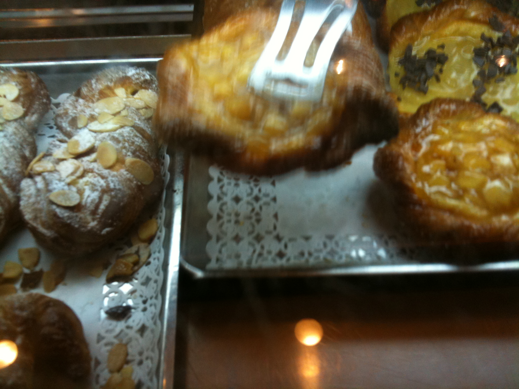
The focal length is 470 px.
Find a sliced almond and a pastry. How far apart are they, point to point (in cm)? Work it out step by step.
Sliced almond: pixel (103, 126), depth ≈ 27.7 cm
Pastry: pixel (264, 122), depth ≈ 19.1 cm
Difference in the image plane ≈ 9.6 cm
Depth difference = 27.7 - 19.1 = 8.6 cm
Total distance = √(difference in the image plane² + depth difference²) = √(9.6² + 8.6²) = 12.9 cm
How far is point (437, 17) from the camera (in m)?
0.281
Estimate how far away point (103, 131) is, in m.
0.276
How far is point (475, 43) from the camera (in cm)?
27.1
